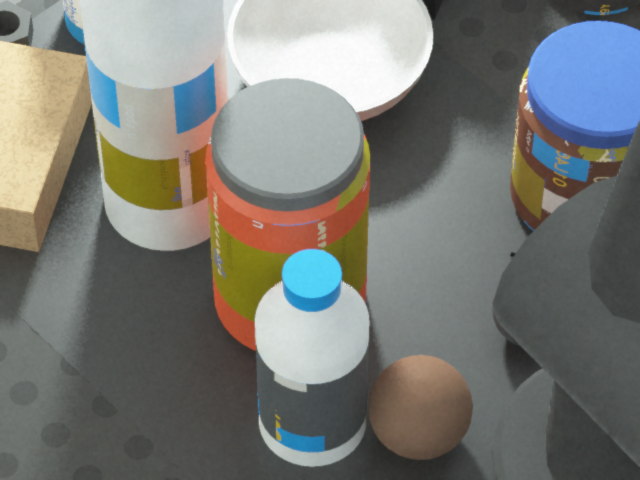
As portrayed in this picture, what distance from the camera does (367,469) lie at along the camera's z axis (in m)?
1.349

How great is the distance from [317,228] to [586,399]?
182 mm

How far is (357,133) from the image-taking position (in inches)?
50.75

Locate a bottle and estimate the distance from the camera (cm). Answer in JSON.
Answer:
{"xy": [312, 362], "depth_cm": 126.8}

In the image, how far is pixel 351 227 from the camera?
1.309 meters

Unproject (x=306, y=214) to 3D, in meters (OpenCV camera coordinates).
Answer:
(-0.007, -0.013, 1.280)

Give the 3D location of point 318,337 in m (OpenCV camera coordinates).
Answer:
(-0.001, 0.050, 1.262)

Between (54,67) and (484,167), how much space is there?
0.861ft

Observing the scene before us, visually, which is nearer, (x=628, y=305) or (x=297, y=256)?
(x=628, y=305)

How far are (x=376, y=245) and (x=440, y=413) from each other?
15.6 centimetres

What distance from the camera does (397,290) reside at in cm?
141.8

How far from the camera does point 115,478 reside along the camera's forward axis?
4.417 ft

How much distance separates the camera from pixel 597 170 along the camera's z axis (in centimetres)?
136.4

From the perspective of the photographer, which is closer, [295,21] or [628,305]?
[628,305]

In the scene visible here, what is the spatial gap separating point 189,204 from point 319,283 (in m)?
0.177

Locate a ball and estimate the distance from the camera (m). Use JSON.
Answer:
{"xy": [420, 407], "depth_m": 1.311}

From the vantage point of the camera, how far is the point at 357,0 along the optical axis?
1.522m

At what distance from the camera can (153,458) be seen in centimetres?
135.4

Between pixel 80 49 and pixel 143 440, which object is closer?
pixel 143 440
